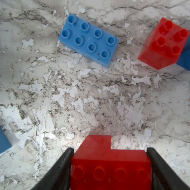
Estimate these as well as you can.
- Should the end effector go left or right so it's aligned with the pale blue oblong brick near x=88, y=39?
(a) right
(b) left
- b
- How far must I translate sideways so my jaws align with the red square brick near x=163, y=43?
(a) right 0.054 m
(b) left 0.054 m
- a
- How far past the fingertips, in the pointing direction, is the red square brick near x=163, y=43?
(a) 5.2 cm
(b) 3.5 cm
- a
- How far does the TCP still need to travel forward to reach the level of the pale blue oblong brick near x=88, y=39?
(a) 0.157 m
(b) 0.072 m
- b
